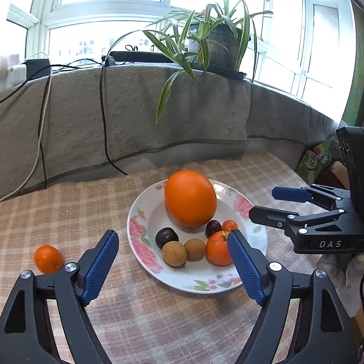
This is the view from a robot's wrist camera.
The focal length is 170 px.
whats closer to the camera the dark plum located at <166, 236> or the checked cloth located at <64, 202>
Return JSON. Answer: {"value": "dark plum"}
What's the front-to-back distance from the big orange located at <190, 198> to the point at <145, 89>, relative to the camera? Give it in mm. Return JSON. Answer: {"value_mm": 52}
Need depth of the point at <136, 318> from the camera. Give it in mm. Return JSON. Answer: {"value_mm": 130}
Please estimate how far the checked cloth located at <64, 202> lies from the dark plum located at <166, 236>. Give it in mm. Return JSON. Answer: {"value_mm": 180}
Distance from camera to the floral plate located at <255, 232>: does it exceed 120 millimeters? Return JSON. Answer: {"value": true}
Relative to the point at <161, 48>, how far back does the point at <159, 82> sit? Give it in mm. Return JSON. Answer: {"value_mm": 88}
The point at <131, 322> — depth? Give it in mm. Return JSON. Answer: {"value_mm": 126}
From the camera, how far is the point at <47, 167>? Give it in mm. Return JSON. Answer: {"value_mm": 243}
